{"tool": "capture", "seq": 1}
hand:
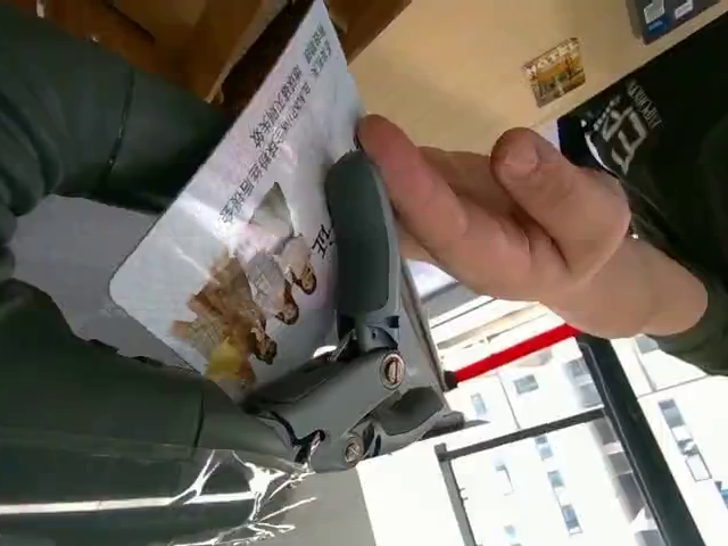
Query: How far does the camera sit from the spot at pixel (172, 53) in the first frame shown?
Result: 28.1 cm, roughly.
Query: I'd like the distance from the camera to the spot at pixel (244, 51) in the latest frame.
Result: Approximately 24.0 cm.
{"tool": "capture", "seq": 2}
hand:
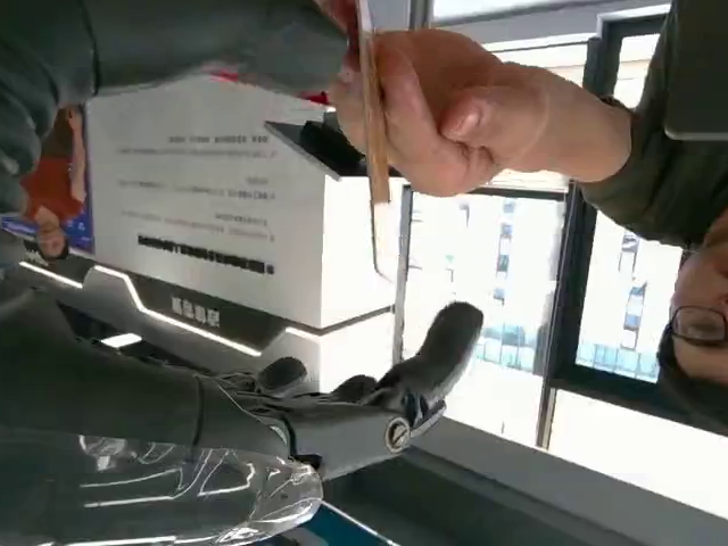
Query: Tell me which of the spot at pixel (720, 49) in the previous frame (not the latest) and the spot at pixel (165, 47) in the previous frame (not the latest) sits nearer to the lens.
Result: The spot at pixel (165, 47) in the previous frame (not the latest).
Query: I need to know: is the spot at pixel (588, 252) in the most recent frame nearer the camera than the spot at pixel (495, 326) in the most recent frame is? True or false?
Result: True
